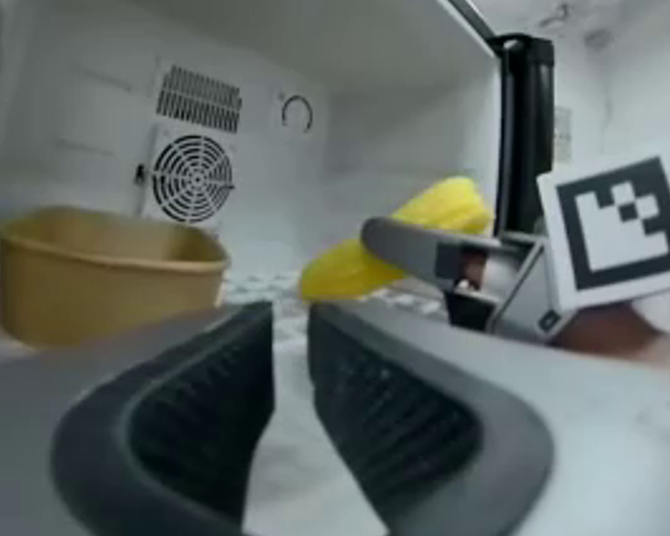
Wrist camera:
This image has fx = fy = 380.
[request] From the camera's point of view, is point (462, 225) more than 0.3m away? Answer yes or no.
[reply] No
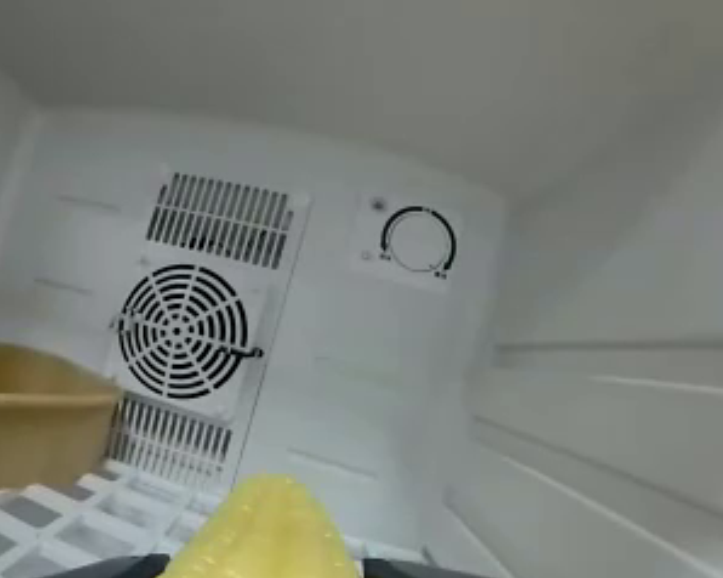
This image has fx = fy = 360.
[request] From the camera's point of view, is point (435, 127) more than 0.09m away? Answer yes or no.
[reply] Yes
